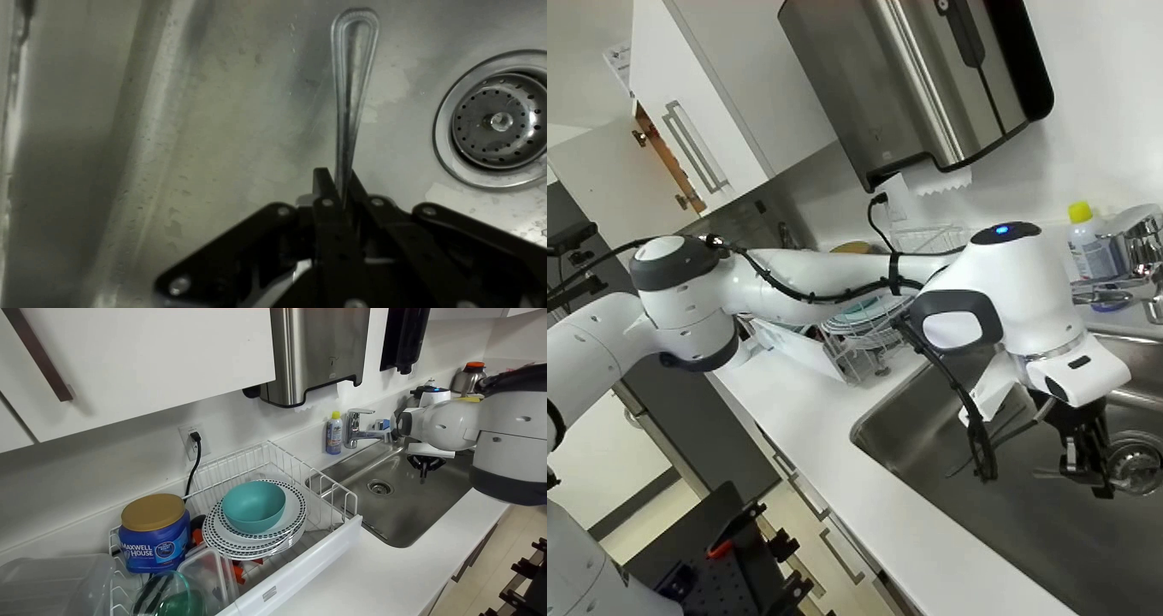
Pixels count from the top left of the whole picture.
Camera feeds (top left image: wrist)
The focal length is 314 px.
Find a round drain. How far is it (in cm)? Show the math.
Position in the image: (500, 121)
Endpoints: (489, 58), (489, 188)
Span in the image = 188 − 58 = 130 px
Real span ≈ 10.9 cm
Depth = focal length × real span ÷ span in the image = 314 × 10.9 ÷ 130 = 26.3 cm
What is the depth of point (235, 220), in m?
0.301
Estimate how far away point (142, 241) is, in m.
0.317
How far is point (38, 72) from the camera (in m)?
0.144
